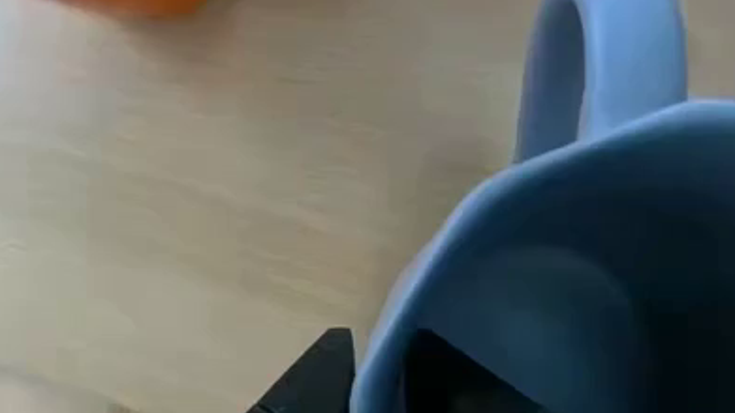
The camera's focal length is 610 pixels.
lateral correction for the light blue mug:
56 mm to the right.
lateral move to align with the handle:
29 mm to the right.
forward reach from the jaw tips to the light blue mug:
13 mm.
